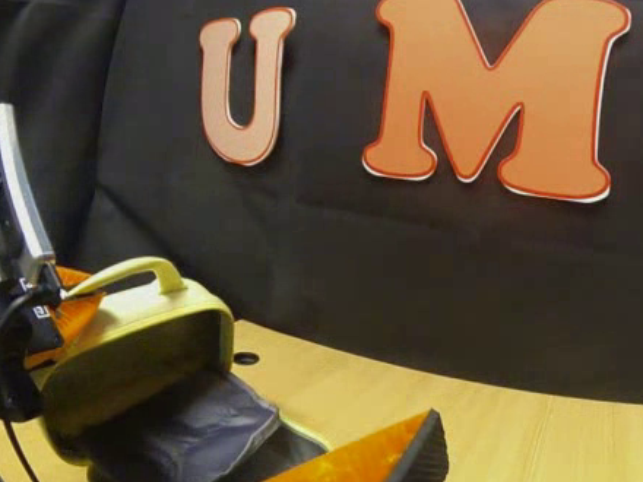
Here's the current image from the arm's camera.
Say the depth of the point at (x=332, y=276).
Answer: Approx. 0.787 m.
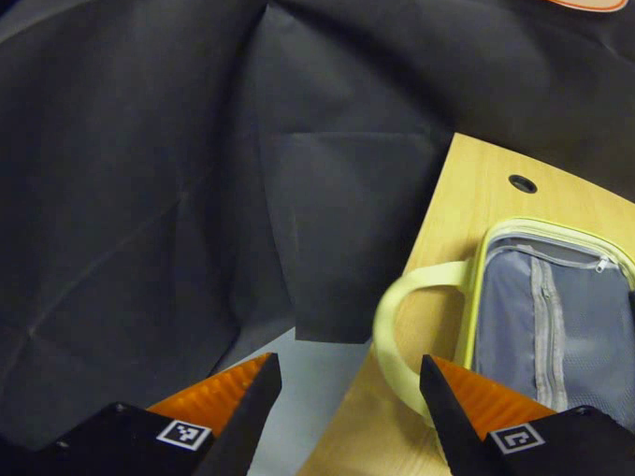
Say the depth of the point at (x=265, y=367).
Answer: Approx. 0.126 m.
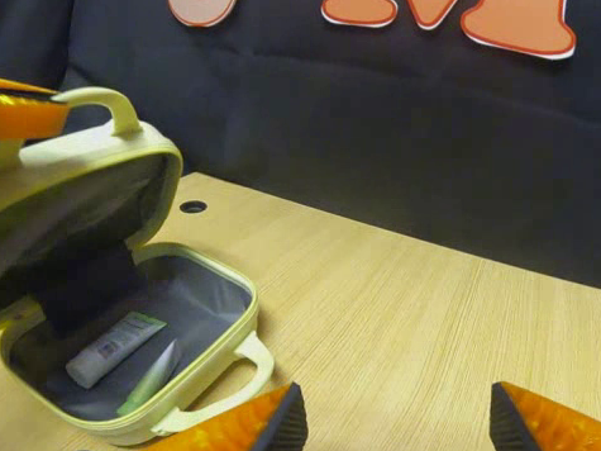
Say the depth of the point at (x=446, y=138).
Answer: Approx. 0.565 m.
